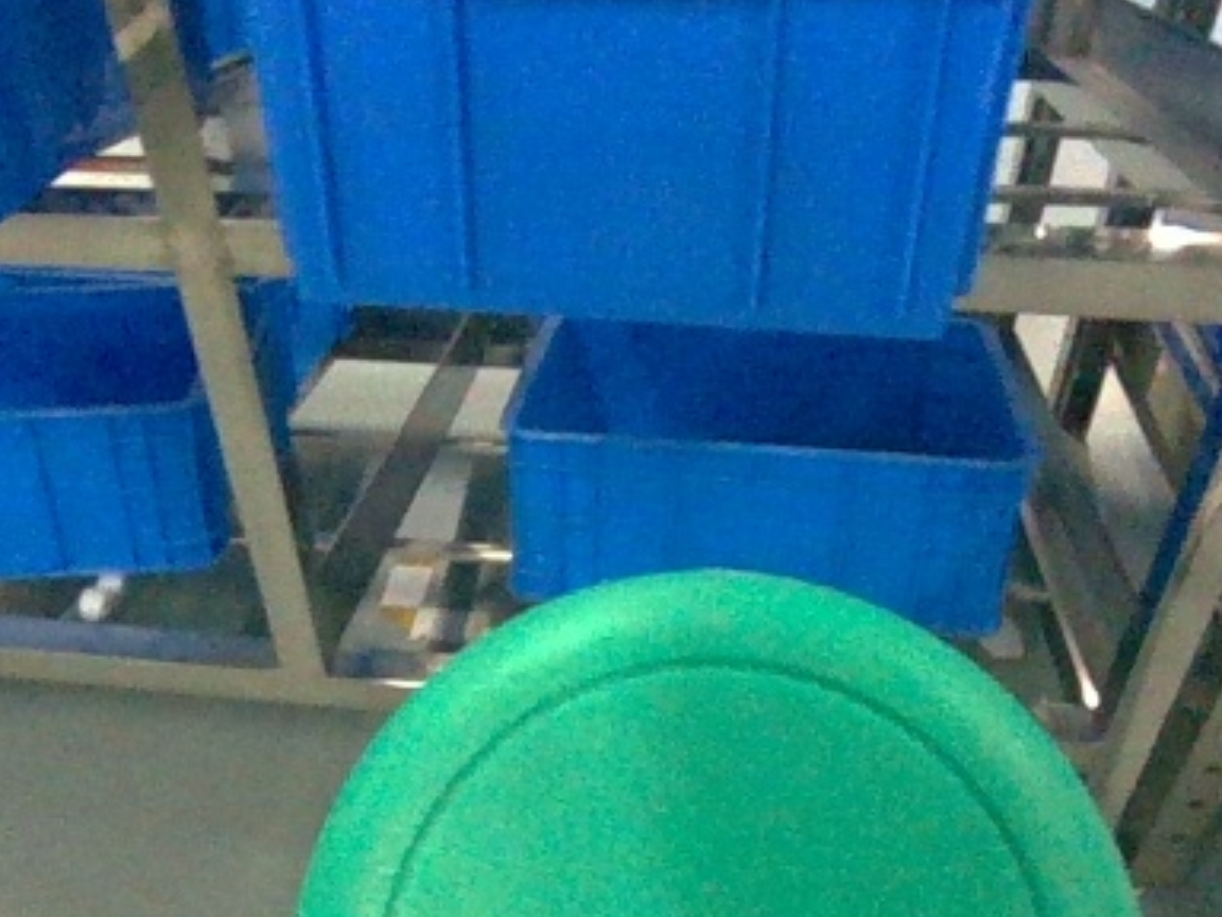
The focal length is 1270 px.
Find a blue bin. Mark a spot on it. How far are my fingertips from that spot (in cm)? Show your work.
Where the fingertips would meet: at (674, 864), depth ≈ 10.1 cm
Blue bin: at (580, 87), depth ≈ 54.9 cm
Forward = object depth - fingertip depth = 54.9 - 10.1 = 44.8 cm
Right of the fingertips ≈ -0.1 cm
Down from the fingertips ≈ -23.6 cm
Total distance = √(forward² + right² + down²) = √(44.8² + (-0.1)² + (-23.6)²) = 50.6 cm
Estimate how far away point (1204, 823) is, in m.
1.106
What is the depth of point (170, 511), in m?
1.127
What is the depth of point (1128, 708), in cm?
95.8
